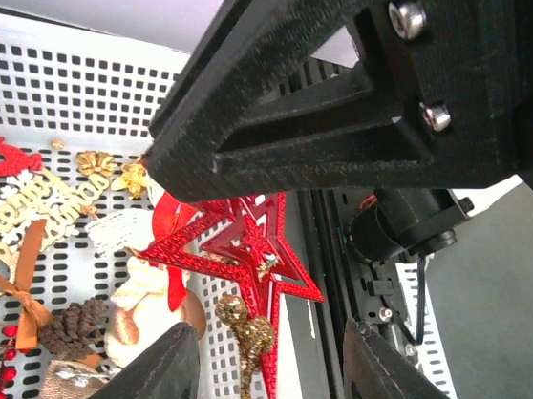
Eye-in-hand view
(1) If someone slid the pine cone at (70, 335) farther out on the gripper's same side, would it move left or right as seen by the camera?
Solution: left
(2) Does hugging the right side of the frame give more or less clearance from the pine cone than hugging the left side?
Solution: more
